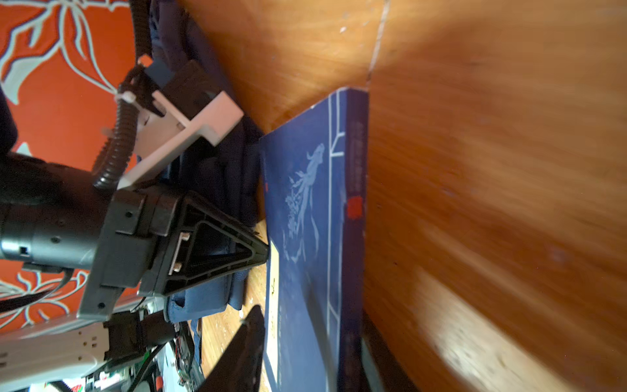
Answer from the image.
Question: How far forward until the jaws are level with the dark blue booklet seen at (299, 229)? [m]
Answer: 0.020

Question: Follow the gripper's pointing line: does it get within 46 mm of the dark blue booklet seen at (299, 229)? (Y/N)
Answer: Y.

